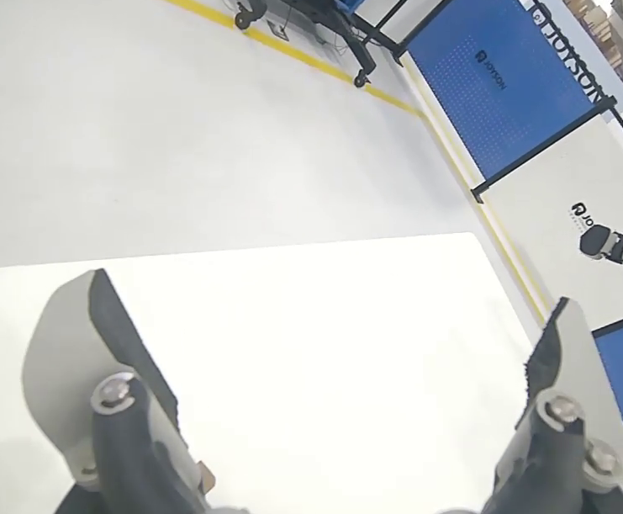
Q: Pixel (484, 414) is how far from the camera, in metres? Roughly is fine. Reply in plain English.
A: Seen from the camera, pixel (484, 414) lies at a depth of 0.60 m.
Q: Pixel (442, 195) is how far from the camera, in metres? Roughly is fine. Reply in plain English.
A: Seen from the camera, pixel (442, 195) lies at a depth of 2.83 m.
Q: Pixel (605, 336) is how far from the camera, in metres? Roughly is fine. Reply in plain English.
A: Seen from the camera, pixel (605, 336) lies at a depth of 2.80 m.
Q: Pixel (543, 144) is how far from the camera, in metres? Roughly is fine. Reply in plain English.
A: Seen from the camera, pixel (543, 144) lies at a depth of 3.00 m.
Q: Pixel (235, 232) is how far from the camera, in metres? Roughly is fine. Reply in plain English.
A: Seen from the camera, pixel (235, 232) lies at a depth of 1.32 m.
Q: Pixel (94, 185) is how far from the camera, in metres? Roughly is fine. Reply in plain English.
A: Seen from the camera, pixel (94, 185) lies at a depth of 1.07 m.
